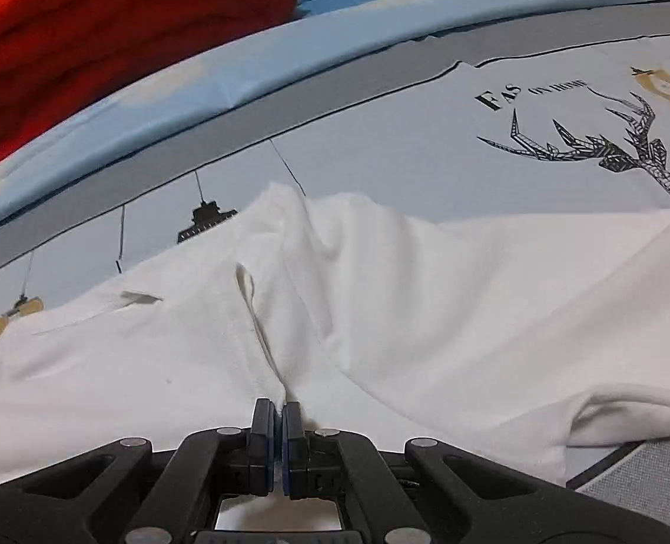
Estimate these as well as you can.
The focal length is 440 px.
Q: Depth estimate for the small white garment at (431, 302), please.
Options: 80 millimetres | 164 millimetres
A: 164 millimetres
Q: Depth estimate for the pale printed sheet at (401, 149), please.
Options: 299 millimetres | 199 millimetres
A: 299 millimetres
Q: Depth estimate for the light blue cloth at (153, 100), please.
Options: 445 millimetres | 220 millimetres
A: 445 millimetres
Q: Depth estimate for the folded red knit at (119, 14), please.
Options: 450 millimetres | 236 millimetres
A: 450 millimetres
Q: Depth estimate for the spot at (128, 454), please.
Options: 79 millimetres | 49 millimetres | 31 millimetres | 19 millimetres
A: 79 millimetres
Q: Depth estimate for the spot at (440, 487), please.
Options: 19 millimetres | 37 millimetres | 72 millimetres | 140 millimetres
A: 72 millimetres
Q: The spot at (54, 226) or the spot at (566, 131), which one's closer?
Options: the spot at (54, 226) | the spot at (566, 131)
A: the spot at (566, 131)
